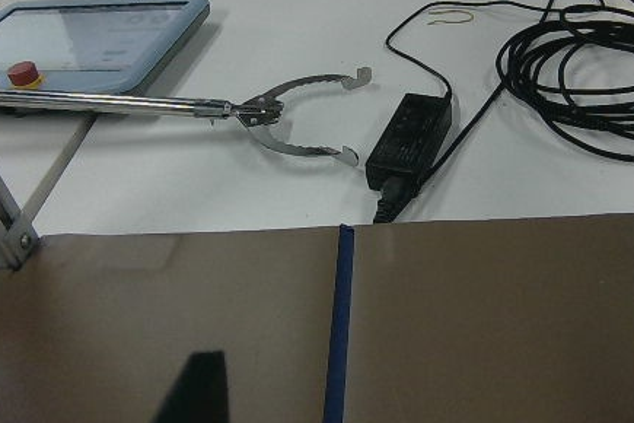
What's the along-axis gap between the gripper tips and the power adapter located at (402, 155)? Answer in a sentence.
Projected onto the approach axis, the distance from the fingertips to the power adapter located at (402, 155) comes to 40.5 centimeters.
